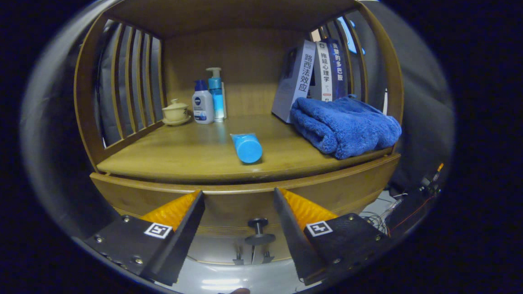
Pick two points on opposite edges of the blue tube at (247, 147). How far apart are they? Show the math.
Real size ≈ 2.9 cm
Edge pixels: (236, 151), (259, 143)
Size in the image = √((259 - 236)² + (151 - 143)²) = 24 px
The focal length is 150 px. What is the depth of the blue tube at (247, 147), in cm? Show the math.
Depth = focal length · real size / size in the image = 150 · 2.9 / 24 = 18.1 cm
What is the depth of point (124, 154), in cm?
21.7
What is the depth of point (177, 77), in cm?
43.3
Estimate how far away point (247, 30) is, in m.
0.381
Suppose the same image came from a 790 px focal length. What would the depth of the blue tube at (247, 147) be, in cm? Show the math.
Depth = focal length · real size / size in the image = 790 · 2.9 / 24 = 95.5 cm
